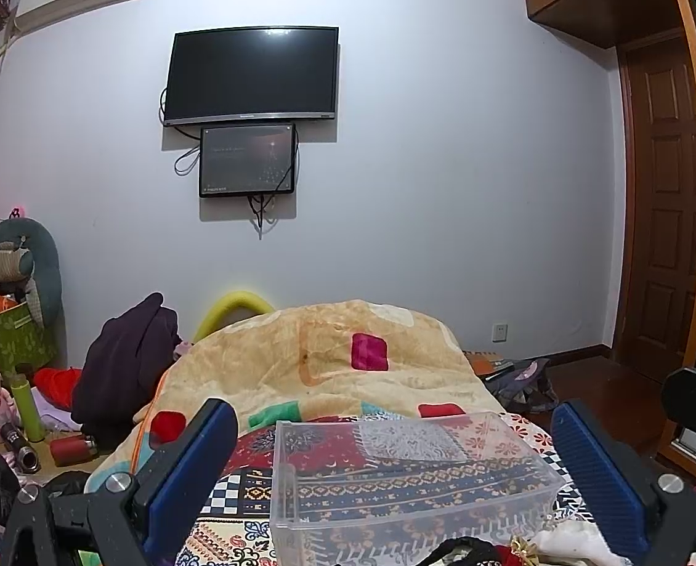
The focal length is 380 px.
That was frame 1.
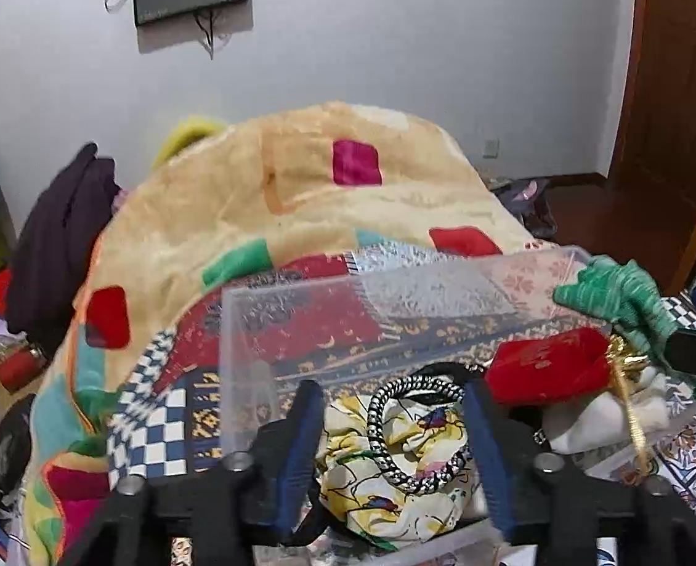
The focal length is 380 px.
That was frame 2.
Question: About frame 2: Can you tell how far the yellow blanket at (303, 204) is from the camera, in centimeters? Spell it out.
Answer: fifty-seven centimetres

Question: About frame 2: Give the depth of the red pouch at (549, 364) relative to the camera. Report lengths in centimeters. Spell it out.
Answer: sixteen centimetres

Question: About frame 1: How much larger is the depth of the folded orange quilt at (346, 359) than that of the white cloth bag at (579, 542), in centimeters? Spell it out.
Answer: sixty-one centimetres

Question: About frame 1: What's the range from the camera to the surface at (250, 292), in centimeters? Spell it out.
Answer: one hundred sixty-two centimetres

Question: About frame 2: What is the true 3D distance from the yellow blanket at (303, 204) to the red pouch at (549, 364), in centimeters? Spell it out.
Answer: forty-eight centimetres

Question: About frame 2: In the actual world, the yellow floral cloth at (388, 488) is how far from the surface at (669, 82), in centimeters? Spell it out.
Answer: two hundred twenty centimetres

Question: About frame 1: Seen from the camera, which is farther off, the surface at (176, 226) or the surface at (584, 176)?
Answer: the surface at (584, 176)

